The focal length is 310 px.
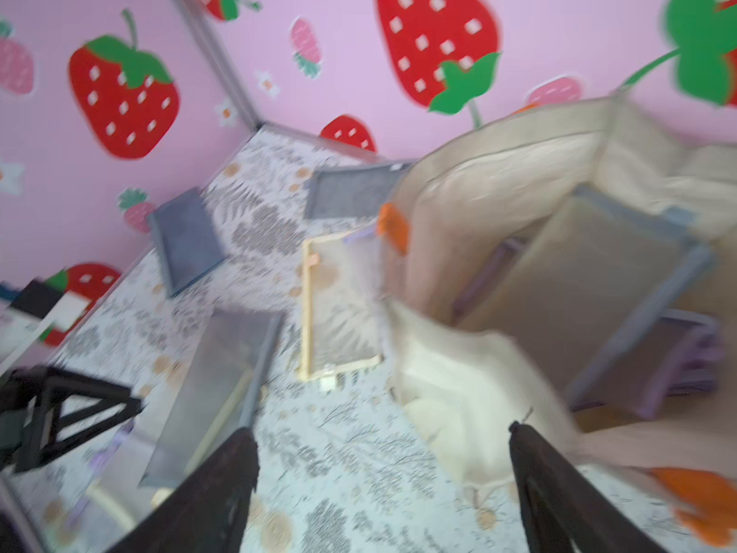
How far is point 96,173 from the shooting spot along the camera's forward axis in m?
0.574

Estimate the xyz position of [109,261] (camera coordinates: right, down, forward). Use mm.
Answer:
(-519, -29, 643)

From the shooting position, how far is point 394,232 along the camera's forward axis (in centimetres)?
25.1

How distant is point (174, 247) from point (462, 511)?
0.624 m

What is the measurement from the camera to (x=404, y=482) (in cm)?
36.2

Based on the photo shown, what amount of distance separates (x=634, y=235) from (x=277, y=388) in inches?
17.59

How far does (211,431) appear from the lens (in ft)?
1.446

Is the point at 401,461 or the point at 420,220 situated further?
the point at 401,461

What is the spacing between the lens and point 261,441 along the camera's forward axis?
42.0 cm

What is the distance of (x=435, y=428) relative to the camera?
37.4 centimetres

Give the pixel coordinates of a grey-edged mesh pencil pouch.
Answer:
[585,286]

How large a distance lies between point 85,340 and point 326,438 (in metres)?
0.479

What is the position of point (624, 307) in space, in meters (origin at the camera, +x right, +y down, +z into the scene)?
(0.219, 0.025, 0.255)

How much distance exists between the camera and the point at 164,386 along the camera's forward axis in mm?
489

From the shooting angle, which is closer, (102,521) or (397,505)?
(397,505)

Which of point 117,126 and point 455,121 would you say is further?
point 117,126

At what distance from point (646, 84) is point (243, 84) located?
0.729m

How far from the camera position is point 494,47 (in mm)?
366
